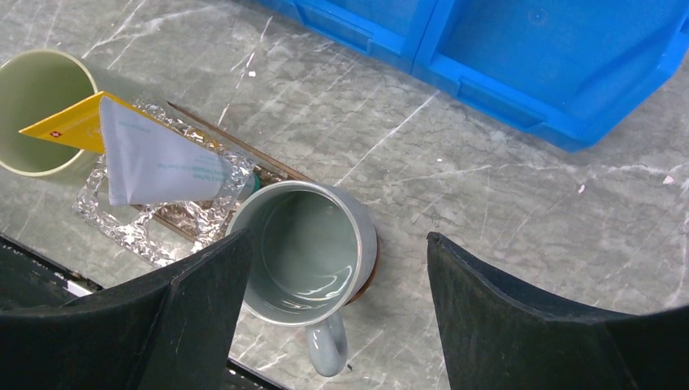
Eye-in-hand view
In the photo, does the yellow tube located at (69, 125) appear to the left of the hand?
Yes.
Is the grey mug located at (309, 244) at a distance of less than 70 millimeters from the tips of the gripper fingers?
No.
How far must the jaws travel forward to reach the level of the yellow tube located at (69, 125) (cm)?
5.7 centimeters ahead.
